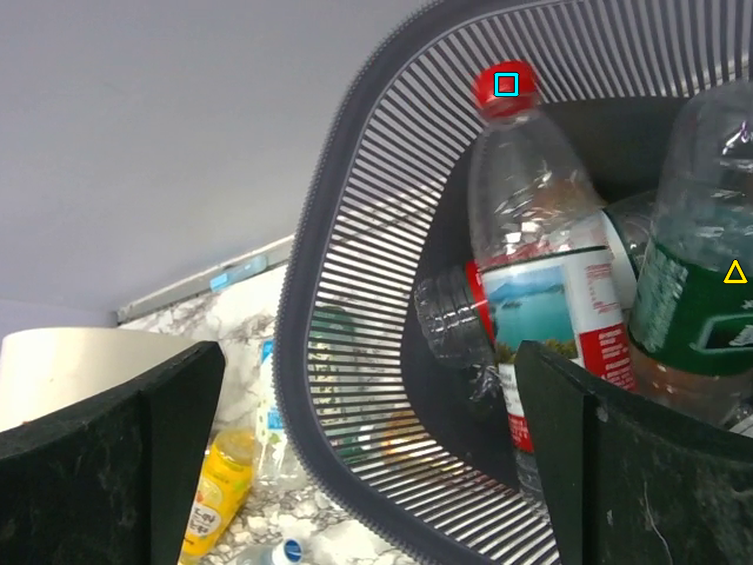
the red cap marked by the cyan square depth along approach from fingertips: 15.7 cm
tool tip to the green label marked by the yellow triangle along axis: 6.2 cm
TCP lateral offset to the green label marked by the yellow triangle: right 15.7 cm
